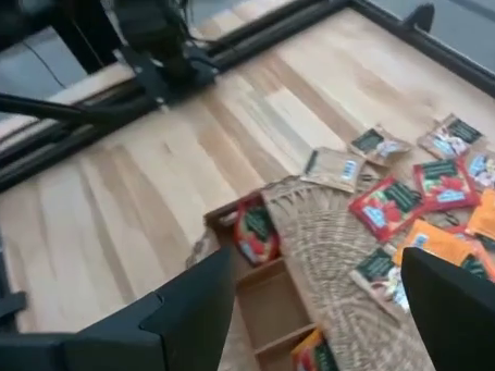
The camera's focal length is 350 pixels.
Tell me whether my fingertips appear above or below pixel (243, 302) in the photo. Above
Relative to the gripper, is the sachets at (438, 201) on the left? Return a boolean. False
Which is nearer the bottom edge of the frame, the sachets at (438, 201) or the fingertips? The fingertips
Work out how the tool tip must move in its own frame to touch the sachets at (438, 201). 18.2 cm right, 10.5 cm down and 31.8 cm forward
